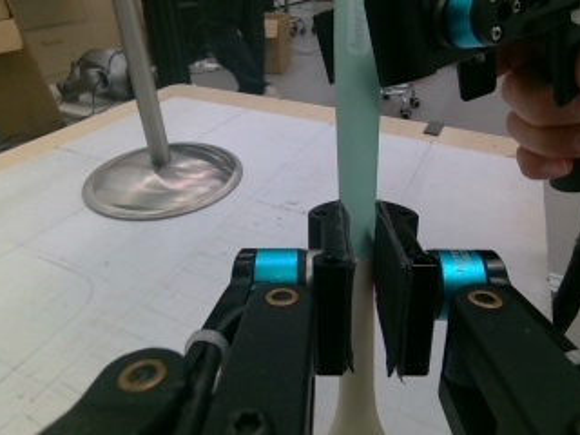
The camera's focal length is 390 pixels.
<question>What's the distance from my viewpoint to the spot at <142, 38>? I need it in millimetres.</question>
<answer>332</answer>
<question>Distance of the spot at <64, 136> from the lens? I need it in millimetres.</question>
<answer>491</answer>
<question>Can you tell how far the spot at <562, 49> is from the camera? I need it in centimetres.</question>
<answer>12.7</answer>
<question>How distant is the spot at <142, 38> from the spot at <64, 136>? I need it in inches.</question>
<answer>8.8</answer>
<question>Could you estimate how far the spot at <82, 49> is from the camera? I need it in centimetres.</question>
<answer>271.7</answer>
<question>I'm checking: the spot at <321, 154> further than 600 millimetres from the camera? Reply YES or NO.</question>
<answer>NO</answer>
